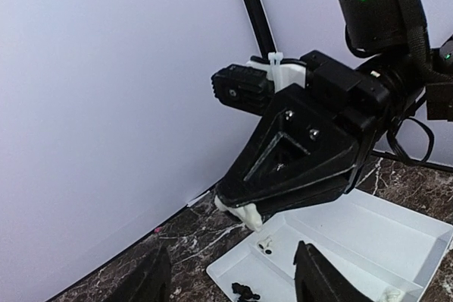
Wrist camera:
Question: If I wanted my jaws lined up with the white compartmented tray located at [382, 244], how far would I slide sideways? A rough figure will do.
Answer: Right: 22 cm.

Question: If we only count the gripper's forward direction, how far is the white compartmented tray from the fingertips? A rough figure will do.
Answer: About 14 cm.

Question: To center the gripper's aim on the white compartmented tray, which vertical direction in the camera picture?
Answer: Down.

